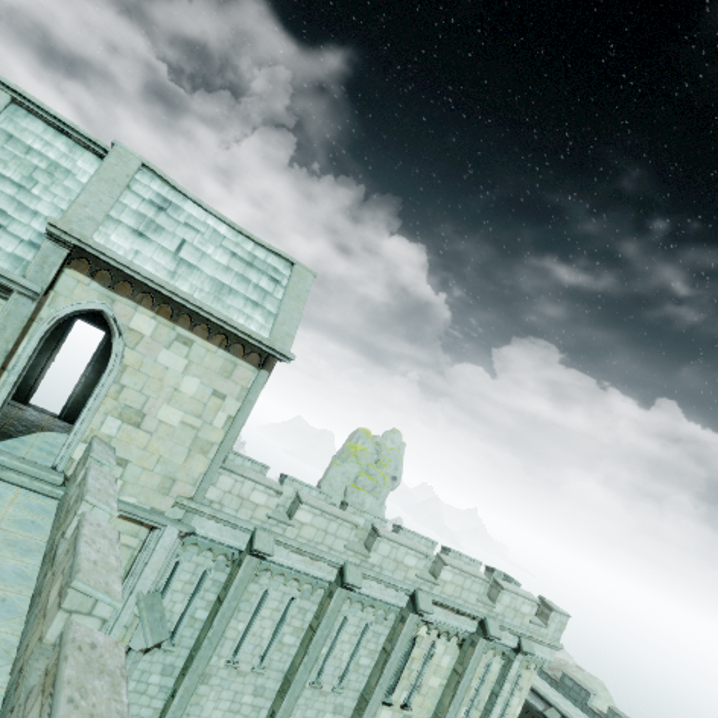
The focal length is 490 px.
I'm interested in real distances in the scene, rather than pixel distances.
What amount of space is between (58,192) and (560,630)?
80.3 ft

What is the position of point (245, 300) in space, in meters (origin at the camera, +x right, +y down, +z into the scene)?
(-3.27, -1.63, 13.62)

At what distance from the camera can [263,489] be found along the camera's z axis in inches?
568

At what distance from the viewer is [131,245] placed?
472 inches

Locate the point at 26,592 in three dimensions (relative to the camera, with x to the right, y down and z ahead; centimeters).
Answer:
(-529, 371, 723)

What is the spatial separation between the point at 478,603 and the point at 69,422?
1705 cm

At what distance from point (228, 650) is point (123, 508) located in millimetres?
5862

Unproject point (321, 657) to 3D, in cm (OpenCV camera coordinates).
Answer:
(-131, 1004, 1597)

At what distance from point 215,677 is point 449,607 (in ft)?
28.1

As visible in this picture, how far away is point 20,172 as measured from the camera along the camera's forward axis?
11940mm

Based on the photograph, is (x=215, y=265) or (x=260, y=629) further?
(x=260, y=629)

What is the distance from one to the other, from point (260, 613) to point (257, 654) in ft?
4.45

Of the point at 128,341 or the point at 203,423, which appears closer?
the point at 128,341

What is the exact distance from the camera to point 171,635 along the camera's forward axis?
14.0m

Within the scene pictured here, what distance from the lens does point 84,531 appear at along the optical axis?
21.1ft

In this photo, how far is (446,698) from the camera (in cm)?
1828

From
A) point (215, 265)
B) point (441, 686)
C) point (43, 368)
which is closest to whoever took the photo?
point (215, 265)

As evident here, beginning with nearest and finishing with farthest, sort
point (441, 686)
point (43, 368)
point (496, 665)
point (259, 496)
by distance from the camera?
point (259, 496) → point (43, 368) → point (441, 686) → point (496, 665)

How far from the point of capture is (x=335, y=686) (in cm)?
1628

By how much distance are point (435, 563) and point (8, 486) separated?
46.3ft

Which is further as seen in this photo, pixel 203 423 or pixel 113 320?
pixel 203 423

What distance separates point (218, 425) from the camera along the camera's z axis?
1367 cm

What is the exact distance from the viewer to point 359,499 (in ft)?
184
